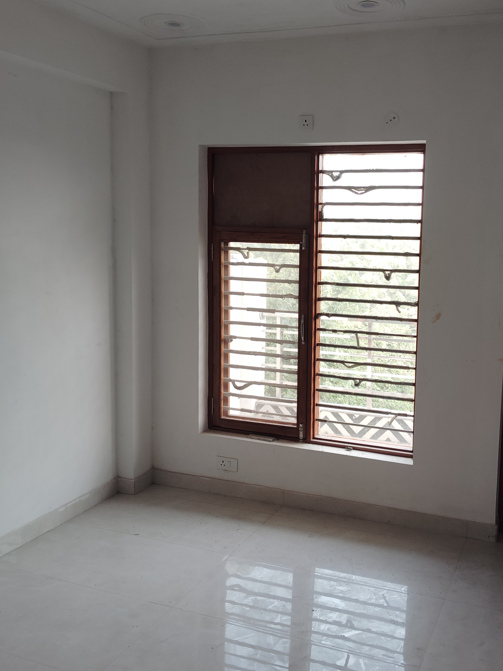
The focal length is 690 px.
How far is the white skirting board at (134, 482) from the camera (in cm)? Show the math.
Edges: (116, 488), (152, 478)
Actual span: about 26.0 cm
Apparent span = sqrt((152 - 116)^2 + (488 - 478)^2) = 37 px
Depth = focal length * actual span / apparent span = 690 * 26.0 / 37 = 484.9 cm
